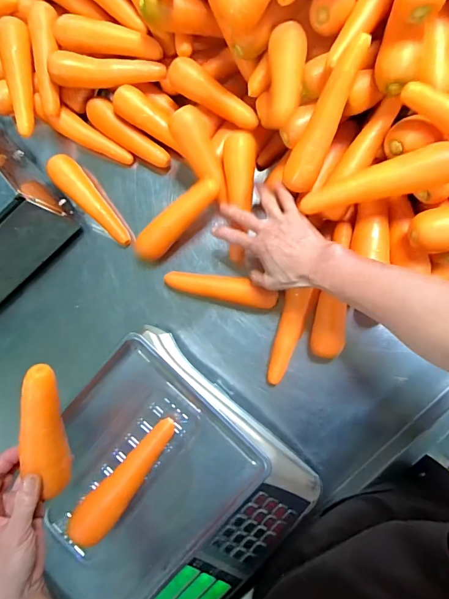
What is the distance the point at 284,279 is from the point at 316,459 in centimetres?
27.9

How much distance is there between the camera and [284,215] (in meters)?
0.474

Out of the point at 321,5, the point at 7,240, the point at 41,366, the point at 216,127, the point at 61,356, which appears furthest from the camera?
the point at 61,356

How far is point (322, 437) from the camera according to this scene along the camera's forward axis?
0.543 metres

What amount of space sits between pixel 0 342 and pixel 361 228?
0.596 meters

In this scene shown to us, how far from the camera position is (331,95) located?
1.392 feet

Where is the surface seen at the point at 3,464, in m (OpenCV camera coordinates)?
(-0.216, 0.161, 0.361)

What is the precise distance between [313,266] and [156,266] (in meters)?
0.264

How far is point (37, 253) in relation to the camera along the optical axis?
1.871ft

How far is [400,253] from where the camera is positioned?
460 mm

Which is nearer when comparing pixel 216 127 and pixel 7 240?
pixel 7 240

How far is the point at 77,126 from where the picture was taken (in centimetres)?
59.9

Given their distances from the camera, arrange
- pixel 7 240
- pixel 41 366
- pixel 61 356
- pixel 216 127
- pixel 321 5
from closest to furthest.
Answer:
pixel 41 366 → pixel 321 5 → pixel 7 240 → pixel 216 127 → pixel 61 356

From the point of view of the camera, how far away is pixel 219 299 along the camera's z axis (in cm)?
55.9

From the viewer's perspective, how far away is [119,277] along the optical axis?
1.971 ft

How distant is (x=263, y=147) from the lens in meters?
0.552

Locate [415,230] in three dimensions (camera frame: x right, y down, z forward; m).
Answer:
(0.217, -0.078, 0.422)

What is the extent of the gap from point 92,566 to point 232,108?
0.625 meters

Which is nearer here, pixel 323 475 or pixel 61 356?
pixel 323 475

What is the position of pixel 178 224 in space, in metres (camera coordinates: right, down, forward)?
(-0.065, -0.108, 0.533)

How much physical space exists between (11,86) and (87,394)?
1.606 ft

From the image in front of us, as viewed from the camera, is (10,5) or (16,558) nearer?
(16,558)

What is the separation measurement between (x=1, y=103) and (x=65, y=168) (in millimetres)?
169
